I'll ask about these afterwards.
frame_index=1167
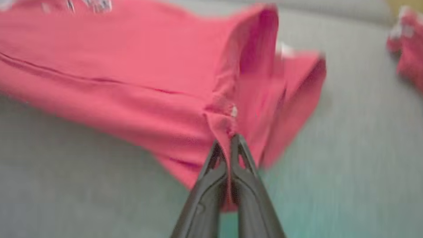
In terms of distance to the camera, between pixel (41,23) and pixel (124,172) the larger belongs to pixel (41,23).
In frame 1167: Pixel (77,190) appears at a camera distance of 14 centimeters.
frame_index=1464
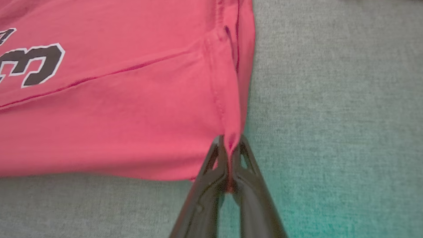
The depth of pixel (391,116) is 11 centimeters.
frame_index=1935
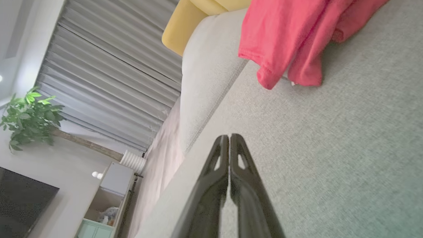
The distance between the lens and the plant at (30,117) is 291 centimeters.
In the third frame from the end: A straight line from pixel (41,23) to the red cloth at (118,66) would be 11 centimeters long.
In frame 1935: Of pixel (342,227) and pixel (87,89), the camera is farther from pixel (87,89).
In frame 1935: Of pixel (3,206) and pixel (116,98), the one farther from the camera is pixel (116,98).
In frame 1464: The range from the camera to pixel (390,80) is 12 centimeters.
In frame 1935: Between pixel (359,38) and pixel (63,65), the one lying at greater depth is pixel (63,65).
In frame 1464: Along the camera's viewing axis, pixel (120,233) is 12 centimeters out.
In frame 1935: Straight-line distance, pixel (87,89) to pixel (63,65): 49 centimeters.
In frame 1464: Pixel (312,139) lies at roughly 11 centimeters from the camera.
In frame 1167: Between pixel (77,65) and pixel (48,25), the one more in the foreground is pixel (77,65).
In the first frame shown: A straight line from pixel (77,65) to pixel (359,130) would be 21 centimeters long.
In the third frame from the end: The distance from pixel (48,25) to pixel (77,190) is 16 centimeters.
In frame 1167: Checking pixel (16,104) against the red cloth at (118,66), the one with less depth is the red cloth at (118,66).
